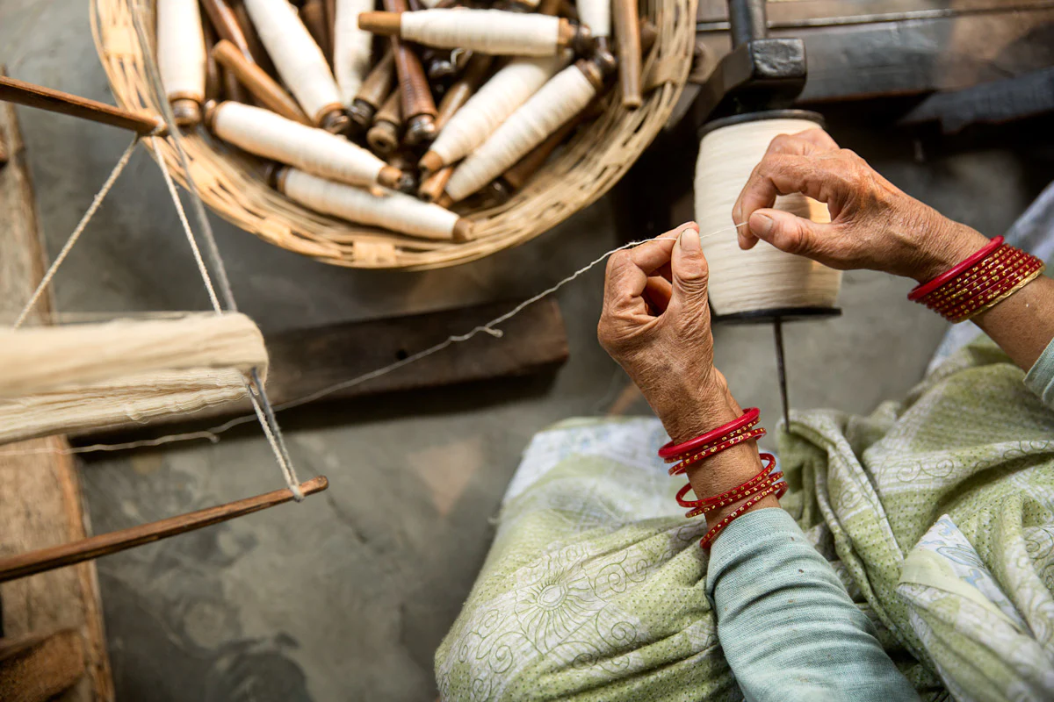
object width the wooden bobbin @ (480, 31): 3.5 cm
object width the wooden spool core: 9.3 cm
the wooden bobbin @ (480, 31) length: 19.2 cm
